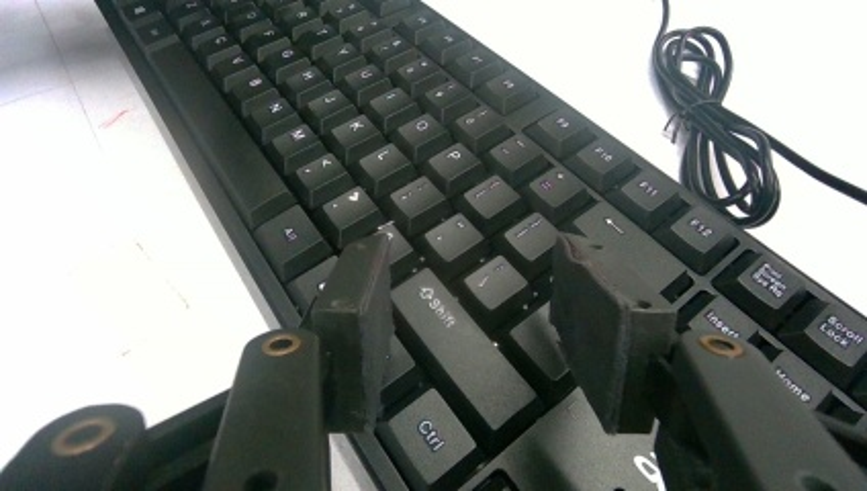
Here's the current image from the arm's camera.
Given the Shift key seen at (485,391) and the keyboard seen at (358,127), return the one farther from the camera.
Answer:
keyboard
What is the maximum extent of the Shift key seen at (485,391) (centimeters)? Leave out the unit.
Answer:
4.6
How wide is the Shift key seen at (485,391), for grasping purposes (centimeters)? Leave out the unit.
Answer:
1.6
